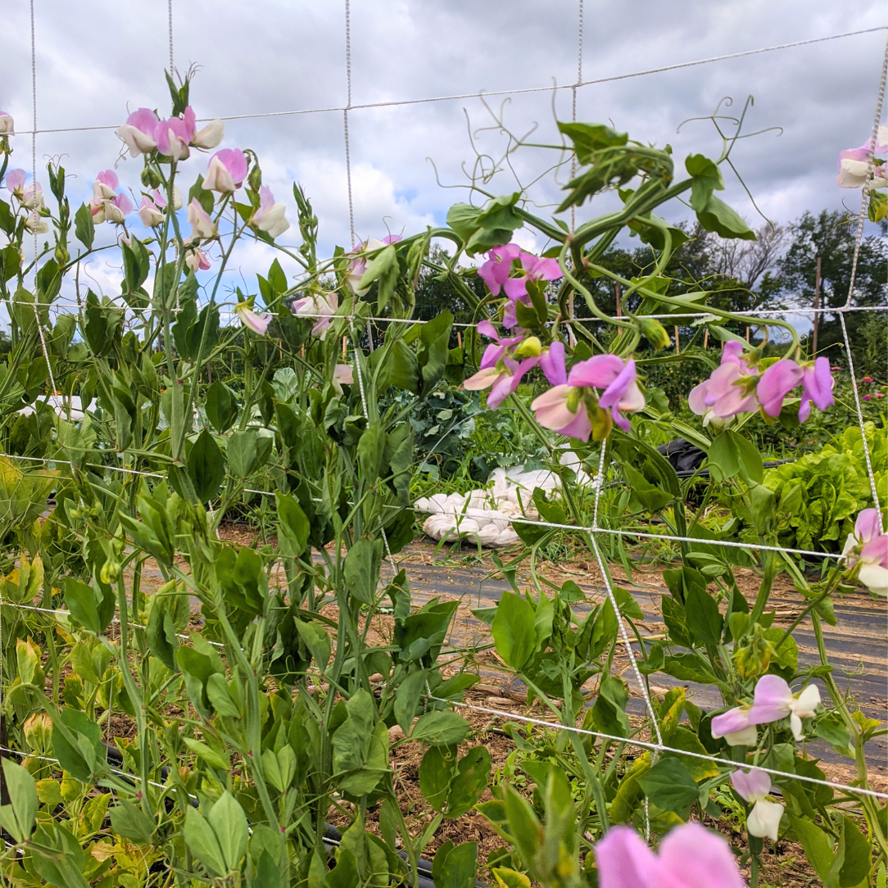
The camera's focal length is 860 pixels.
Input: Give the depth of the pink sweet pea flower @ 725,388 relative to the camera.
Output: 36.1 centimetres
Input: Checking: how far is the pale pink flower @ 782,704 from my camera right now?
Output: 37.5 centimetres
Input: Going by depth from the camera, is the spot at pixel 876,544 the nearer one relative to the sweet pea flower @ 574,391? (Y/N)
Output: N
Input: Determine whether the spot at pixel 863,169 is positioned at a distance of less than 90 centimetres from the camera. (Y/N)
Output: Y
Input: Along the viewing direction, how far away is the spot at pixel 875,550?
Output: 38.0 centimetres
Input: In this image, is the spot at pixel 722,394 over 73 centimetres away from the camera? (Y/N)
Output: N
